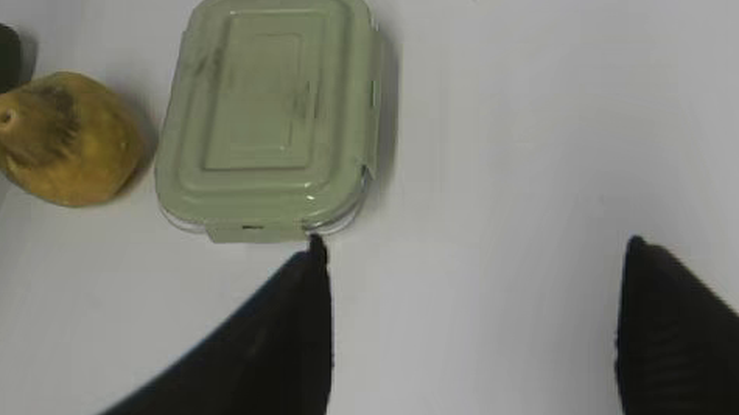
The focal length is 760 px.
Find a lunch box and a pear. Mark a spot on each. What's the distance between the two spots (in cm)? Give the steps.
Lunch box: at (274, 112), depth ≈ 38.4 cm
Pear: at (64, 137), depth ≈ 37.8 cm
Offset in the image plane ≈ 10.2 cm
Depth offset = 38.4 - 37.8 = 0.6 cm
Distance = √(offset in the image plane² + depth offset²) = √(10.2² + 0.6²) = 10.2 cm
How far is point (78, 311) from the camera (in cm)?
39.6
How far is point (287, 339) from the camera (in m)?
0.094
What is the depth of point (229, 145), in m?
0.375
